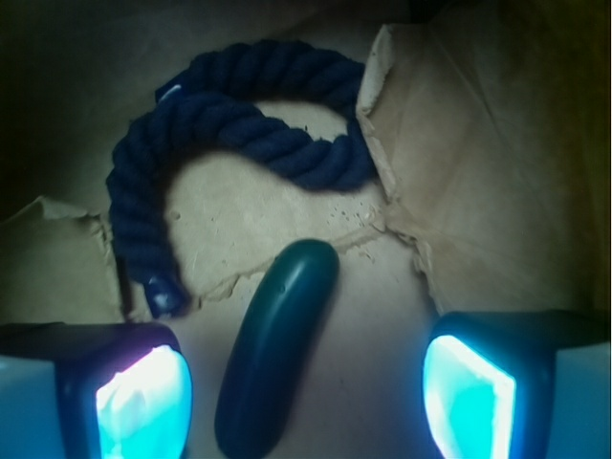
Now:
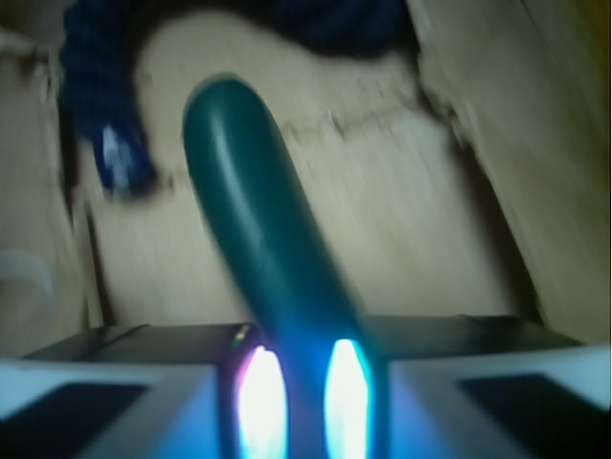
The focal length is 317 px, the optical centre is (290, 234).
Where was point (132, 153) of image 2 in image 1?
[171, 290]
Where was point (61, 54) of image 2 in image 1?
[110, 217]
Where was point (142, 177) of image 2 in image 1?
[179, 305]
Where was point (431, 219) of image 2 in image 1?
[399, 328]
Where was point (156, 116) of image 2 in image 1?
[185, 248]
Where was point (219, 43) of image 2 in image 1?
[230, 183]
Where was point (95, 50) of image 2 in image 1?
[136, 214]
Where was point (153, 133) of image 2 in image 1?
[184, 262]
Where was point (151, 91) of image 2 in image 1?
[180, 227]
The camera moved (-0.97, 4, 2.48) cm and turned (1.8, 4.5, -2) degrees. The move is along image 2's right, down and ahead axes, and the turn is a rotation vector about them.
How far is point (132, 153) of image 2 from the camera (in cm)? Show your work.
Same point in image 1: (171, 290)
Lens distortion: small
Corrected for the turn = (171, 290) rotated by (-1.8, -4.5, 2) degrees = (139, 298)
Disparity in y = 298 - 153 = 145 px
Pixels from centre = 298 - 234 = 64 px
Depth = (focal length · move down - pixels from centre · move ahead) / disparity = (317 · 4 - 64 · 2.48) / 145 = (1268 - 158.72) / 145 = 1109.28 / 145 = 7.7 cm
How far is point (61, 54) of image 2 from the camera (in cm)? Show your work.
Same point in image 1: (110, 217)
Lens distortion: too large to triangulate
Depth by eye ≈ 7.2 cm
